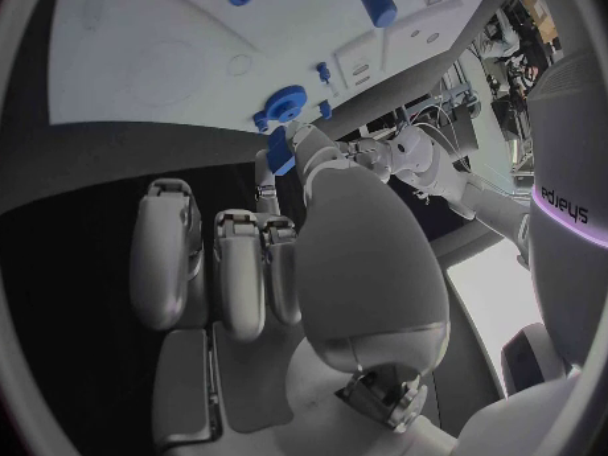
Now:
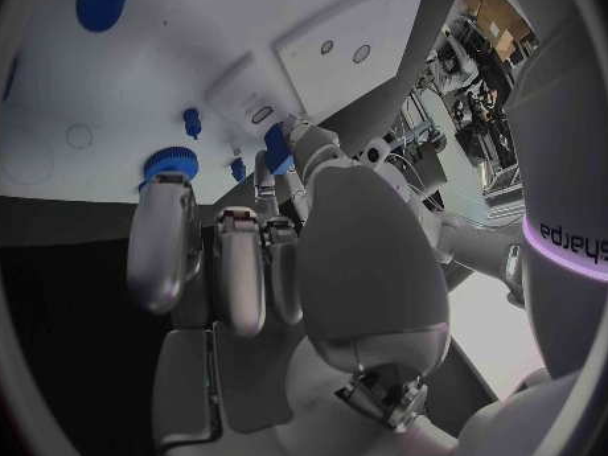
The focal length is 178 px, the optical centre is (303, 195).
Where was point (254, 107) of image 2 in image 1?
[360, 64]
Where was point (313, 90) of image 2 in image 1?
[396, 57]
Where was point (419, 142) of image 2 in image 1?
[455, 103]
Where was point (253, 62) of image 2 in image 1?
[373, 37]
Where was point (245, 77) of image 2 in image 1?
[366, 45]
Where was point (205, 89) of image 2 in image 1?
[338, 47]
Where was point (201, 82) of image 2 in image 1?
[338, 43]
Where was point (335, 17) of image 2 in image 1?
[426, 18]
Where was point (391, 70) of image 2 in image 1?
[447, 46]
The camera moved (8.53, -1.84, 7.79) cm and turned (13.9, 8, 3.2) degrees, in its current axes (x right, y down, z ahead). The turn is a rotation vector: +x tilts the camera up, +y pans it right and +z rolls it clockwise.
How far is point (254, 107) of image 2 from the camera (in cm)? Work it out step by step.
Match in image 1: (360, 64)
Lens distortion: too large to triangulate
Depth by eye ≈ 16.2 cm
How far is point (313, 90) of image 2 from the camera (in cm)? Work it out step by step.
Match in image 1: (396, 57)
Lens distortion: too large to triangulate
Depth by eye ≈ 18.9 cm
